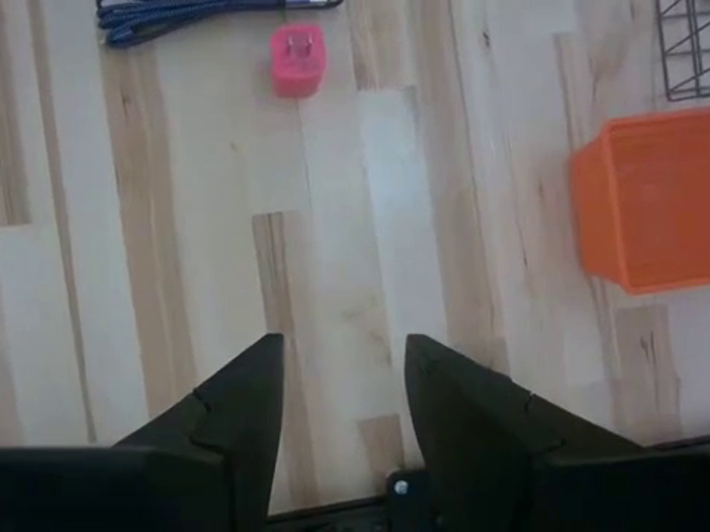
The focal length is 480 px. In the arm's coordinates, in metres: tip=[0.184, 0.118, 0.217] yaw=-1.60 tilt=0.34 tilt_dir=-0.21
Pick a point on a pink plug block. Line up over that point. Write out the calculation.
Pink plug block: at (301, 53)
Where the gripper would land: (293, 285)
Error right in the picture ≈ 0.003 m
Error up in the picture ≈ 0.150 m
Picture right, in the arm's axes = (cos(yaw), sin(yaw)) = (cos(-1.60), sin(-1.60)) = (-0.029, -1.000)
Picture up, in the arm's axes = (-sin(yaw), cos(yaw)) = (1.000, -0.029)
Move = error right × picture right + error up × picture up = 0.003 × (-0.029, -1.000) + 0.150 × (1.000, -0.029) = (0.150, -0.007) m
Goal = tip + move = (0.184, 0.118) + (0.150, -0.007) = (0.334, 0.111) m
Length of the move = √(0.150² + (-0.007)²) = 0.150 m
Lined up before moving (within 0.02 m)? 0.150 ≥ 0.02, so no
